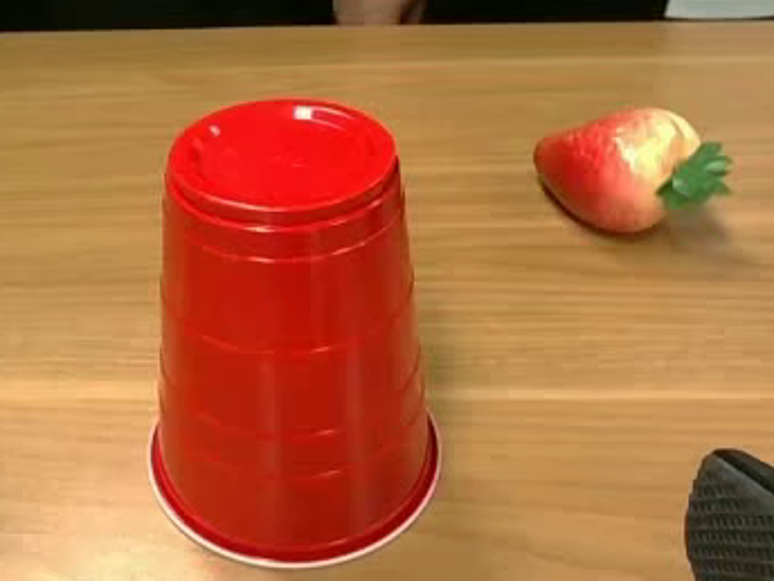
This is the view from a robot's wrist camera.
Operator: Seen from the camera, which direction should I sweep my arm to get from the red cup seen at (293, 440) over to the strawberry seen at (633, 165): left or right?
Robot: right
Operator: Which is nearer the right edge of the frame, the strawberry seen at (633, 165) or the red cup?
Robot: the strawberry
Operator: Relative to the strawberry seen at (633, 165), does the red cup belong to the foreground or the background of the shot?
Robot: the foreground
